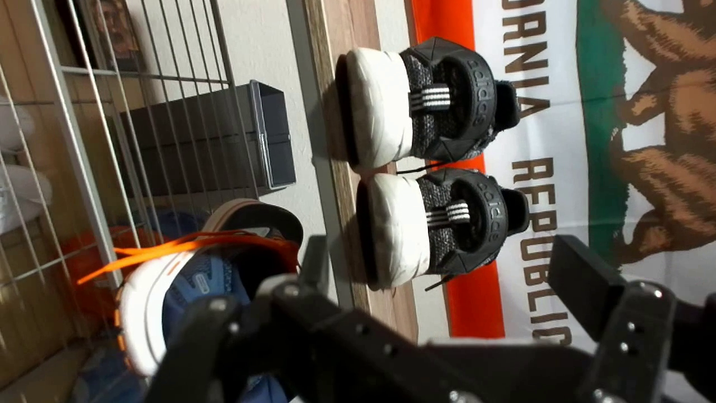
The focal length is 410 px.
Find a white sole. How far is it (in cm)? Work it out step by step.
Position in the image: (376, 68)
Edge pixels: (375, 49), (387, 163)
Apparent span = sqrt((387 - 375)^2 + (163 - 49)^2) = 115 px
True span: about 7.4 cm
Depth = focal length * true span / apparent span = 410 * 7.4 / 115 = 26.4 cm
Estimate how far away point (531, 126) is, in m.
0.824
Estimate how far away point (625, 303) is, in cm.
10.4
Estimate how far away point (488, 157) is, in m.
0.857
